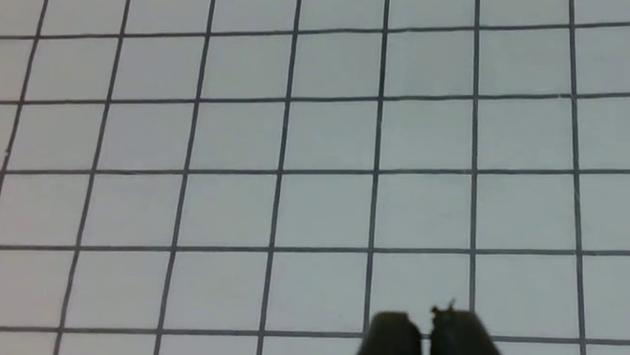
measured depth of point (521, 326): 36.8 cm.
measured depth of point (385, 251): 39.5 cm.
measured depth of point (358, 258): 39.7 cm.
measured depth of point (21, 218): 44.4 cm.
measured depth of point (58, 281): 42.6 cm.
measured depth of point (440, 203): 39.9 cm.
